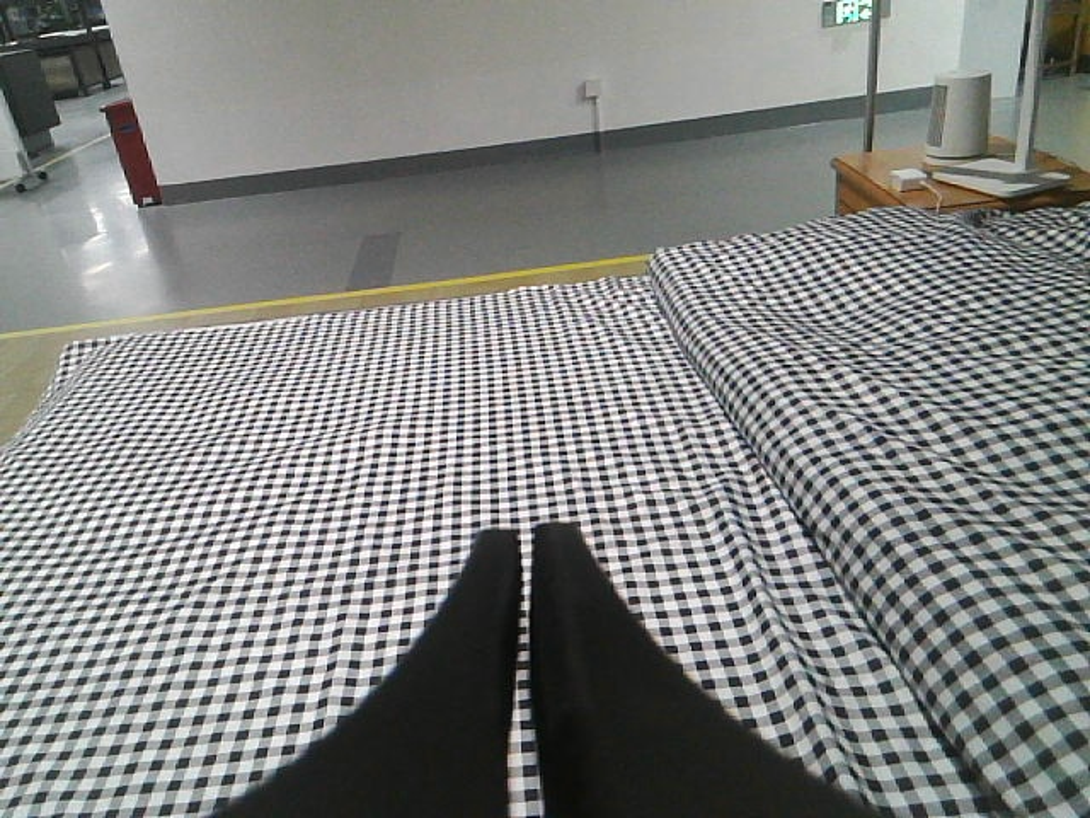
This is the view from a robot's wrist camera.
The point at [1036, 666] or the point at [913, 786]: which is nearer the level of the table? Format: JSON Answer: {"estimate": "point at [913, 786]"}
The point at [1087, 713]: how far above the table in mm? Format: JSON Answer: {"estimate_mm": 77}
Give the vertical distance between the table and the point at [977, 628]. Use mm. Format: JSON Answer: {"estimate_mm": 70}
